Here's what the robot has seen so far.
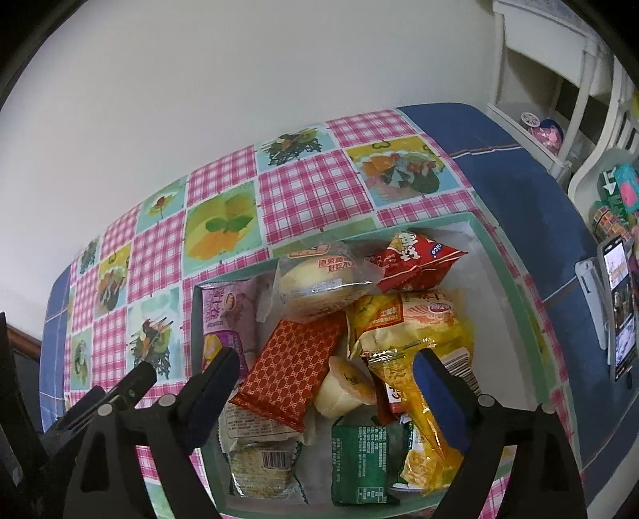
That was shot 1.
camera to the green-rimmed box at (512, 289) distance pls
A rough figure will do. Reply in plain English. Looks like 167 mm.
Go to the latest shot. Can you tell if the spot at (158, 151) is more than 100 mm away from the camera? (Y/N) Y
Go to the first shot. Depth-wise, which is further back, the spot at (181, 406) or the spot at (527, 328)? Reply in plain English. The spot at (527, 328) is farther.
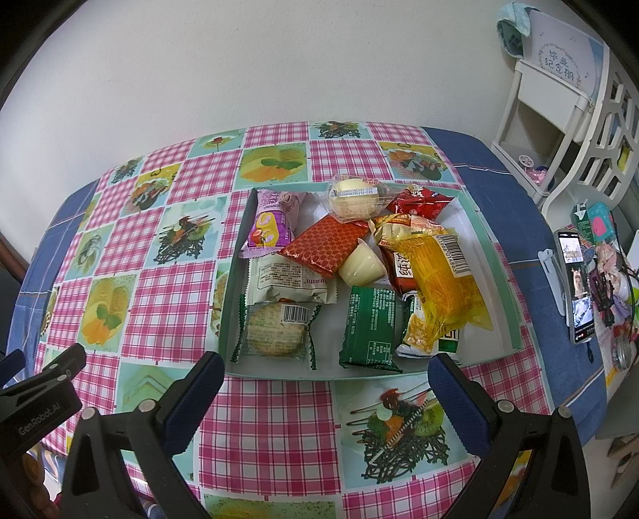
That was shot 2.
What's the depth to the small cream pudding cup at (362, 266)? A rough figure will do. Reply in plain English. The small cream pudding cup at (362, 266) sits about 226 mm away.
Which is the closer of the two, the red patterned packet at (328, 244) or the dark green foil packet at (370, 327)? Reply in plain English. The dark green foil packet, I think.
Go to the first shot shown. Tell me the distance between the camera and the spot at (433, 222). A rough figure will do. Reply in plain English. The spot at (433, 222) sits about 207 mm away.
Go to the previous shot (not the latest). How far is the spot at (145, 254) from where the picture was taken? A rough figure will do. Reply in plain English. Approximately 305 mm.
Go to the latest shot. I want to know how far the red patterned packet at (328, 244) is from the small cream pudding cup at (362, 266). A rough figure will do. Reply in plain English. Somewhere around 43 mm.
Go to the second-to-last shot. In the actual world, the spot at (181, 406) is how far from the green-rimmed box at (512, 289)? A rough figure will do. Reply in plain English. Estimated: 238 mm.
